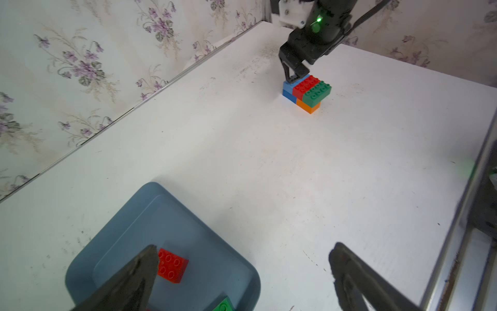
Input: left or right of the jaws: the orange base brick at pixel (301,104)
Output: Right.
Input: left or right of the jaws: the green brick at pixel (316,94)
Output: Right.
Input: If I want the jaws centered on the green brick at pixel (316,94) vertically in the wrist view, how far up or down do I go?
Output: Up 20 millimetres.
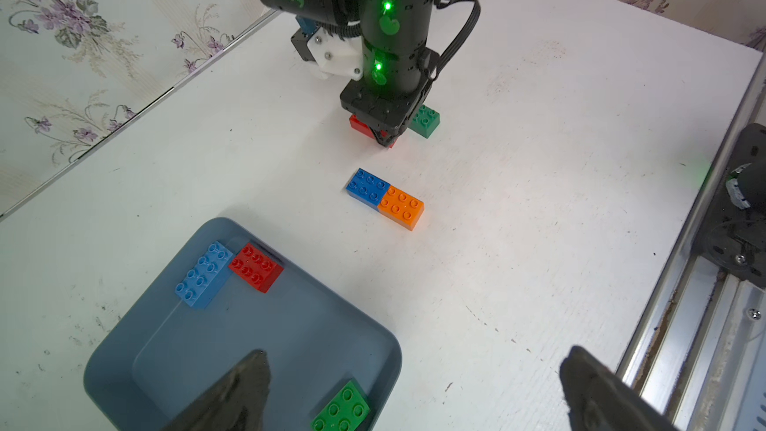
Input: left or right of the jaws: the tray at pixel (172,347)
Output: Left.
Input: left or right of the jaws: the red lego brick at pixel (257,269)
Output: Left.
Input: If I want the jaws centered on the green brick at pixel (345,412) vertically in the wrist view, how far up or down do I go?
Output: Down 201 millimetres.
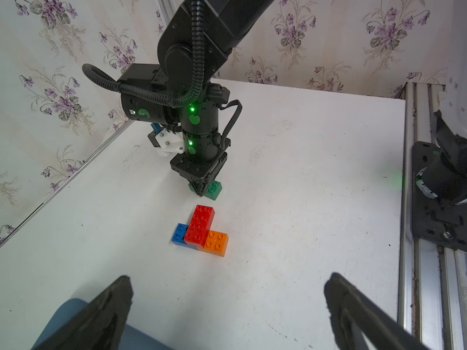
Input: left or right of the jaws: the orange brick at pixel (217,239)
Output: Left.
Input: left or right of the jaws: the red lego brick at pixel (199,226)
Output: Left.
